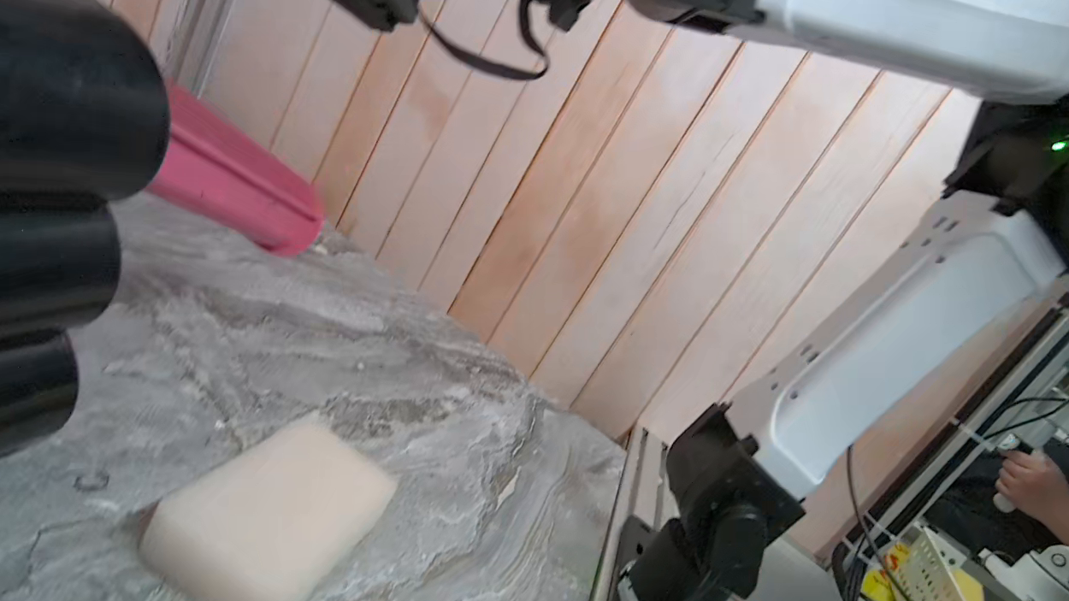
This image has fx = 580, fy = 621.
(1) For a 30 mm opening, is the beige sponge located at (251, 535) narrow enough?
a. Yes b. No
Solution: b
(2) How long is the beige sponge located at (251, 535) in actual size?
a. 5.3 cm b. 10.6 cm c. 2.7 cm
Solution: b
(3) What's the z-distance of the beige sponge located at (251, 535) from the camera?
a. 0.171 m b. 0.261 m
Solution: b
